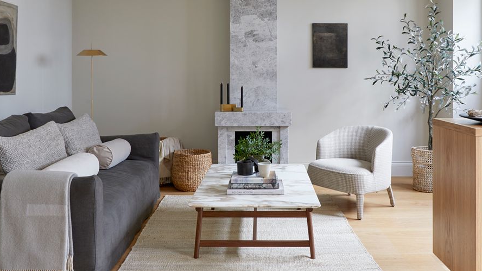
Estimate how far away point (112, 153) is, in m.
3.67
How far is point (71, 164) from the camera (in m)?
2.98
